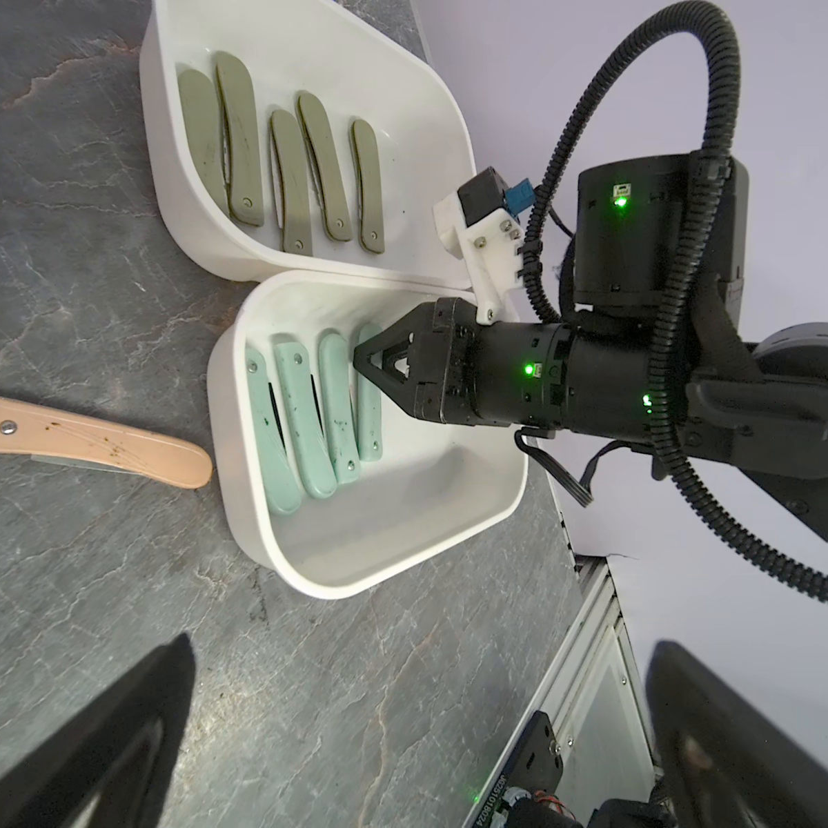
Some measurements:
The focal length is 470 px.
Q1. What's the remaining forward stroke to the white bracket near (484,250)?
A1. Approx. 18.9 cm.

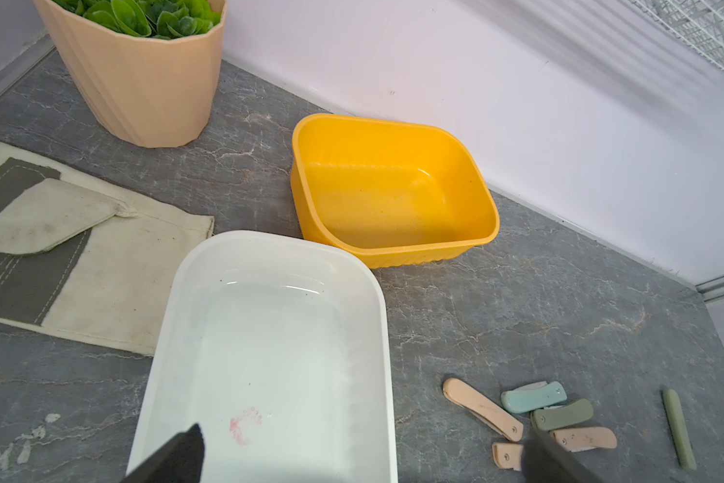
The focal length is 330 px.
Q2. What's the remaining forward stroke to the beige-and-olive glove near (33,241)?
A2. Approx. 16.8 cm.

